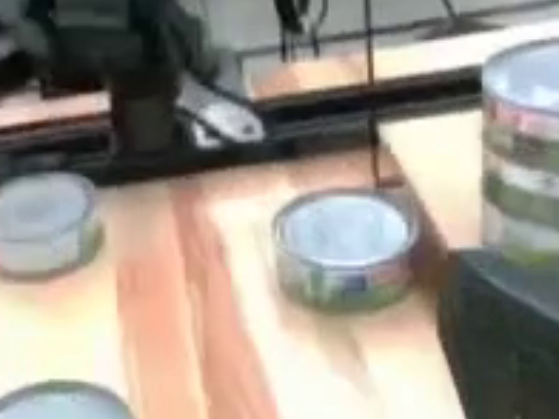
Need depth of point (235, 81) from the camera. (in m) No need to be exact. Answer: 0.79 metres
Estimate how far from the lens point (258, 106) is. (in m) No need to be exact. Answer: 0.74 metres
How far back from the lens is point (69, 366)? (in m) No need to be exact. Answer: 0.53 metres
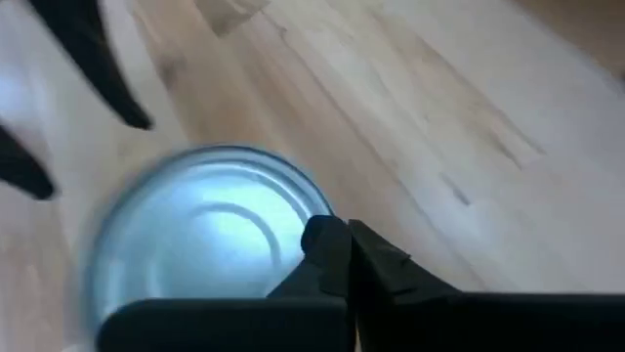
Need depth of point (190, 210) from the camera. (in m) No need to be exact. Answer: 0.11 metres
Estimate how far from the lens point (124, 20) is. (in m) No need to be exact. Answer: 0.19 metres
How far back from the lens is point (7, 310)? (in m) No need to be exact. Answer: 0.15 metres
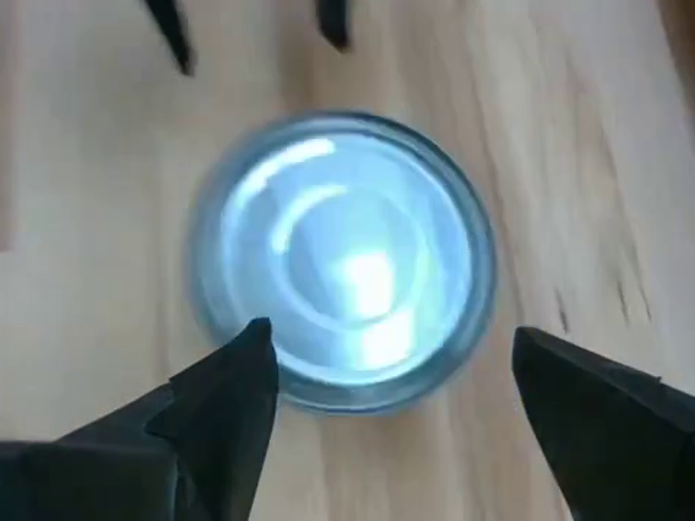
Need depth of point (268, 200) from the camera. (in m) No need to be exact. Answer: 0.13 metres
Estimate how far from the lens point (585, 421) is. (in m) No need to be exact. Answer: 0.08 metres
How far back from the lens is point (81, 187)? (in m) No need to be exact. Answer: 0.16 metres
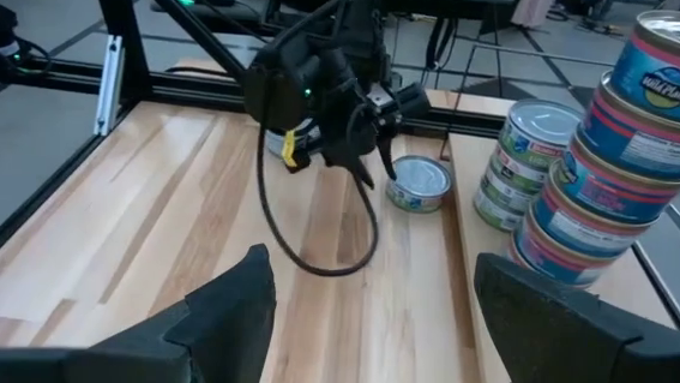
Need depth of point (575, 34) from the camera. (in m) No need to be exact. Answer: 3.72 metres
Estimate how far from the lens point (483, 202) is. (in m) No need to be exact. Answer: 0.45 metres
How far back from the lens is point (298, 123)? (in m) No need to be exact. Answer: 0.36 metres
